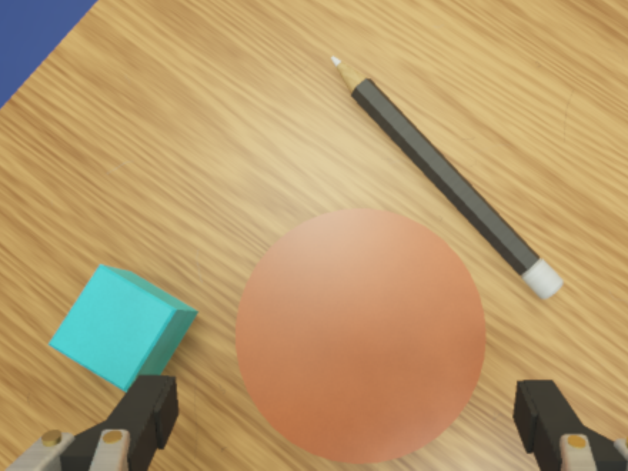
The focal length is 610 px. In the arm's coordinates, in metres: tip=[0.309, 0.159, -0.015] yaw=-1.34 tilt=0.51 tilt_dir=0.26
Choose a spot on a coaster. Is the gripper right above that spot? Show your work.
Coaster: pixel (360, 336)
Spot straight below the gripper: (348, 384)
Error right in the picture ≈ 0.004 m
Error up in the picture ≈ 0.018 m
Picture right, in the arm's axes = (cos(yaw), sin(yaw)) = (cos(-1.34), sin(-1.34)) = (0.229, -0.973)
Picture up, in the arm's axes = (-sin(yaw), cos(yaw)) = (0.973, 0.229)
Move = error right × picture right + error up × picture up = 0.004 × (0.229, -0.973) + 0.018 × (0.973, 0.229) = (0.018, 0.000) m
Goal = tip + move = (0.309, 0.159) + (0.018, 0.000) = (0.327, 0.159) m
Length of the move = √(0.018² + 0.000²) = 0.018 m
Lined up (within 0.02 m)? 0.018 < 0.02, so yes
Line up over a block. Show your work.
Block: pixel (123, 327)
Spot straight below the gripper: (348, 384)
Error right in the picture ≈ -0.074 m
Error up in the picture ≈ 0.019 m
Picture right, in the arm's axes = (cos(yaw), sin(yaw)) = (cos(-1.34), sin(-1.34)) = (0.229, -0.973)
Picture up, in the arm's axes = (-sin(yaw), cos(yaw)) = (0.973, 0.229)
Move = error right × picture right + error up × picture up = -0.074 × (0.229, -0.973) + 0.019 × (0.973, 0.229) = (0.002, 0.076) m
Goal = tip + move = (0.309, 0.159) + (0.002, 0.076) = (0.311, 0.235) m
Length of the move = √(0.002² + 0.076²) = 0.076 m
Already lined up (within 0.02 m)? 0.076 ≥ 0.02, so no
